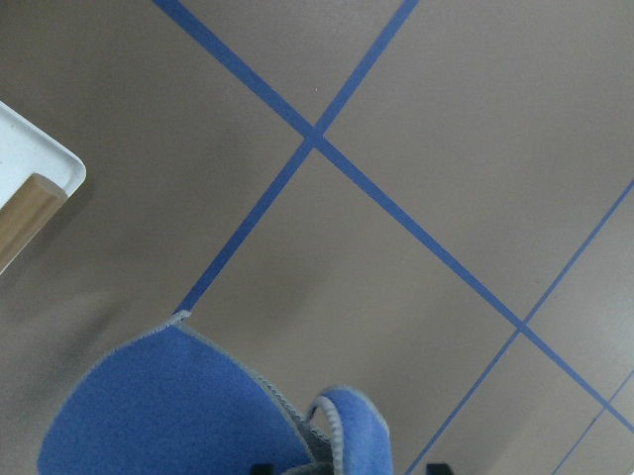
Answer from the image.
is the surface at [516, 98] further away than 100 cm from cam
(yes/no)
No.
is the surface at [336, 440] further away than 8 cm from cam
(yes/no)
Yes.
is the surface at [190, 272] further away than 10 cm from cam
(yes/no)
Yes.
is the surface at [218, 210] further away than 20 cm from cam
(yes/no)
Yes.
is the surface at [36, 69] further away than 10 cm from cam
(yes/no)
Yes.
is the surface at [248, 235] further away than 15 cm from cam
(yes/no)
Yes.
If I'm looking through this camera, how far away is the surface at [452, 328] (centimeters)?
49.9
